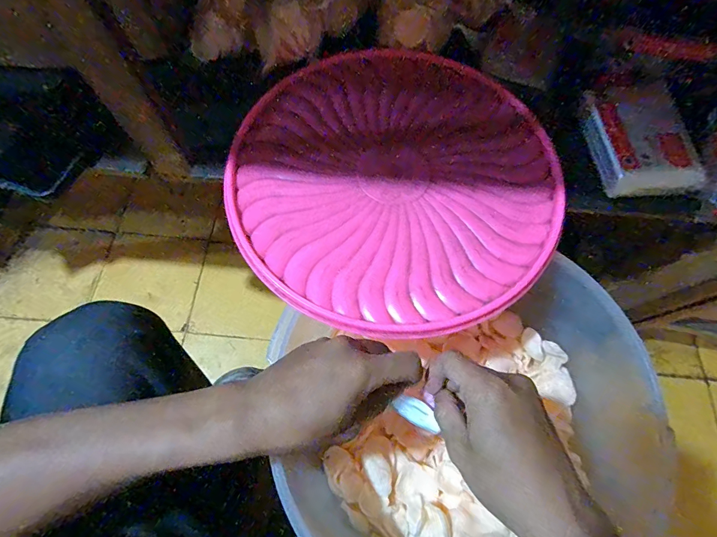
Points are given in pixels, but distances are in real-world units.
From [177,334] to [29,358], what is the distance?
426mm

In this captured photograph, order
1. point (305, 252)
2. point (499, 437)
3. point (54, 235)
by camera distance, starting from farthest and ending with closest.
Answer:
point (54, 235)
point (305, 252)
point (499, 437)

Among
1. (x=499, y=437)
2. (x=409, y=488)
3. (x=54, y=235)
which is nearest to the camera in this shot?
(x=499, y=437)

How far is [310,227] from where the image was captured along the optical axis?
363mm

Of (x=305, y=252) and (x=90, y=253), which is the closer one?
(x=305, y=252)

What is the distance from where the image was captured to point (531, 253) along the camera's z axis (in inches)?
13.61

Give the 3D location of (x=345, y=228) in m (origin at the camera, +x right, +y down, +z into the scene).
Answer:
(-0.013, -0.039, 0.361)

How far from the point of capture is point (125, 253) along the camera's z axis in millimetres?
774

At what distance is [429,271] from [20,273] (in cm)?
84.1

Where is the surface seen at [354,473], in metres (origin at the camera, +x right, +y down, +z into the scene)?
(-0.005, 0.230, 0.416)

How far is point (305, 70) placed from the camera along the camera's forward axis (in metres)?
0.421

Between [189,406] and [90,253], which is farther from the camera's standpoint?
[90,253]

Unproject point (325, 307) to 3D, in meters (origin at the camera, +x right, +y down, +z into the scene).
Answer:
(-0.029, 0.034, 0.326)

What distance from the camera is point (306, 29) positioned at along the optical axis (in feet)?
1.323

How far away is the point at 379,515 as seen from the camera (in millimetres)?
391

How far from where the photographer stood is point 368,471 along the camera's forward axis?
407 millimetres

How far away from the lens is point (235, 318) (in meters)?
0.734

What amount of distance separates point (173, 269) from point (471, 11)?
0.682 m

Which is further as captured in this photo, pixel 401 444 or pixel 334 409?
pixel 401 444

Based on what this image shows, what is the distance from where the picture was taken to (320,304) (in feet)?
1.073

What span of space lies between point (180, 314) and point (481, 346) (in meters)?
0.561

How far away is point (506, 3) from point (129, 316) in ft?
1.728

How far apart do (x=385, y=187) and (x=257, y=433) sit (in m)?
0.253
